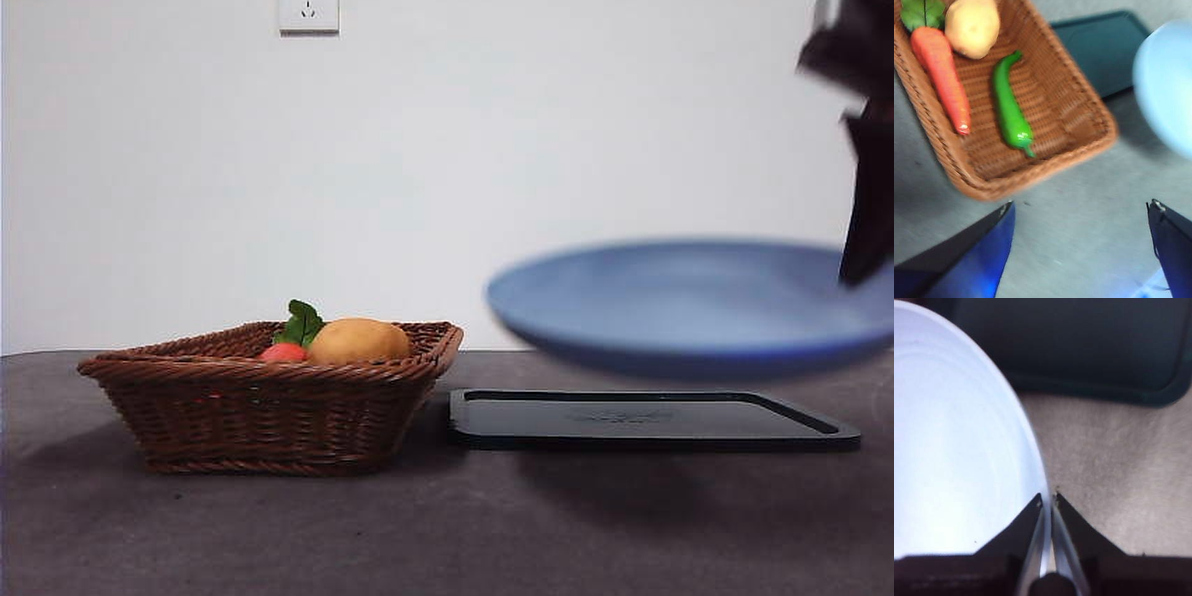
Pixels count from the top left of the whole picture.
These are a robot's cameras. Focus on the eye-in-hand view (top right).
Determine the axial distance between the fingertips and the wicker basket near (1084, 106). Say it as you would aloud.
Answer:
Twenty-six centimetres.
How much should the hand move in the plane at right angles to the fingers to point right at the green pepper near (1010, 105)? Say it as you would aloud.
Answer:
Left nine centimetres / up zero centimetres.
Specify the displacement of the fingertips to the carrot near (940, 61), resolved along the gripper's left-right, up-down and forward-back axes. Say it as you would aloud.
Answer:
Left sixteen centimetres / up five centimetres / forward twenty-four centimetres.
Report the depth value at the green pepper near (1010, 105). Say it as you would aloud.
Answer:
Thirty-four centimetres.
